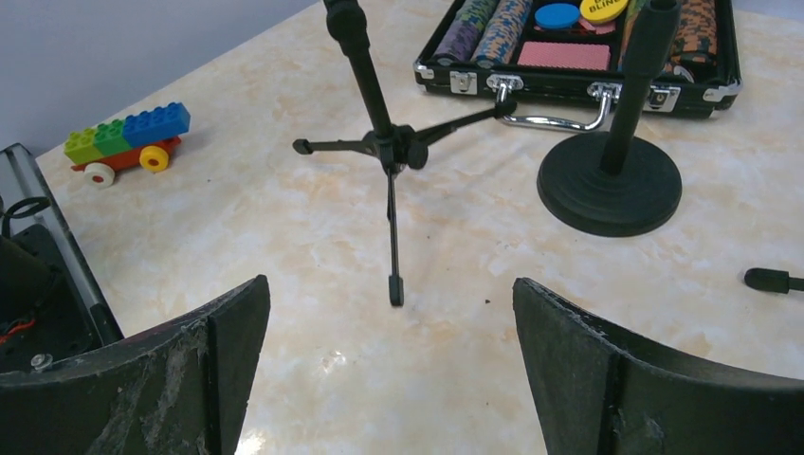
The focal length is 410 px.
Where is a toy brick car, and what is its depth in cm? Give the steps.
Location: (135, 141)
Edges: (74, 164), (187, 130)
Size in the image = √((187 − 74)² + (164 − 130)²) = 118 px
Actual size ≈ 12.7 cm
Depth = focal length × actual size ÷ size in the image = 410 × 12.7 ÷ 118 = 44.1 cm
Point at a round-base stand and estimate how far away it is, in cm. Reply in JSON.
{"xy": [612, 206], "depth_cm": 31.4}
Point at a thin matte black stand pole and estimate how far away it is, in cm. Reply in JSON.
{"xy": [610, 177], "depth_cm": 32.5}
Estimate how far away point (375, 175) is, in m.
0.399
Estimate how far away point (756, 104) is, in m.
0.375
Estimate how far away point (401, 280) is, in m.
0.305
